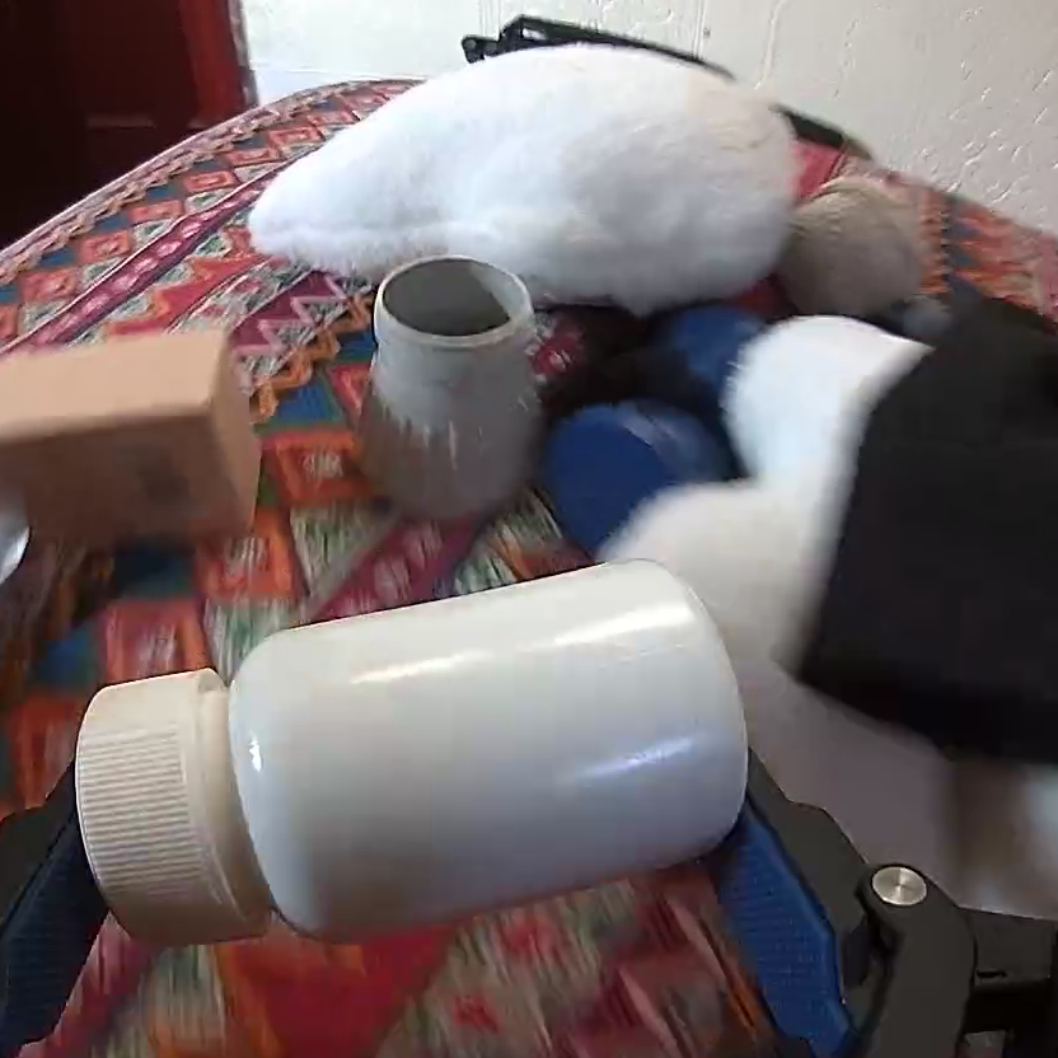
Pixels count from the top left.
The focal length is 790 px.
right or left: to end up in the horizontal centre of the frame, which way does the box at (78, 439) move?
Answer:
right
Given that the black cloth at (1042, 553) won't move, must the grey flared cup go left or right to reach it?
Answer:
right
To place the white plush toy at the box at (78, 439), which direction across the image would it travel, left or right?
Answer:
left
Horizontally in the photo, is the path from the white plastic bottle to the box at (78, 439) to the right or to the left?
Answer:
left
Is the gripper opening of 1 inch too narrow to fit around the grey flared cup?
Answer:
Yes
The white plastic bottle is the goal; which way does the grey flared cup move relative to the camera: farther or closer?
Answer:
closer
i need to know: does the white plastic bottle go farther from the camera or closer to the camera when it's moved to the box at (78, 439)?
Answer:
farther
